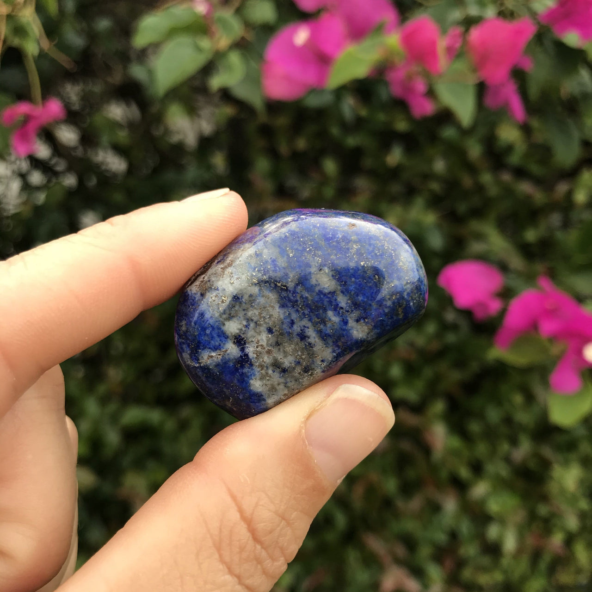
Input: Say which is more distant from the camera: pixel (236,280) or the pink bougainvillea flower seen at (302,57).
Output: Ranking pixel (236,280) and the pink bougainvillea flower seen at (302,57) by depth, the farther comes out as the pink bougainvillea flower seen at (302,57).
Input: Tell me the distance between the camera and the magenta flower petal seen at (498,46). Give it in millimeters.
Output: The estimated depth of the magenta flower petal seen at (498,46) from the camera is 270 mm.
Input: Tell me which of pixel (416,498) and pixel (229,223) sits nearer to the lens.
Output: Pixel (416,498) and pixel (229,223) differ in depth, and the closer of them is pixel (229,223).
